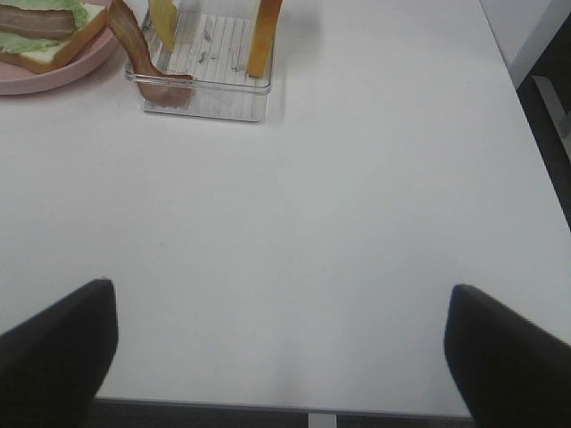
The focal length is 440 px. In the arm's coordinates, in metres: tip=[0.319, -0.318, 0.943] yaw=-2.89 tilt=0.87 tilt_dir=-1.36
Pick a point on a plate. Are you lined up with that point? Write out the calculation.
Plate: at (19, 80)
Going straight down, the gripper lands at: (262, 394)
Offset right in the picture ~ -0.225 m
Offset up in the picture ~ 0.261 m
Picture right, in the arm's axes = (cos(yaw), sin(yaw)) = (cos(-2.89), sin(-2.89)) = (-0.969, -0.249)
Picture up, in the arm's axes = (-sin(yaw), cos(yaw)) = (0.249, -0.969)
Move = offset right * picture right + offset up * picture up = -0.225 * (-0.969, -0.249) + 0.261 * (0.249, -0.969) = (0.283, -0.197) m
Goal = tip + move = (0.319, -0.318) + (0.283, -0.197) = (0.602, -0.515) m
Length of the move = sqrt(0.283**2 + (-0.197)**2) = 0.345 m
Lined up (within 0.02 m)? 0.345 >= 0.02, so no
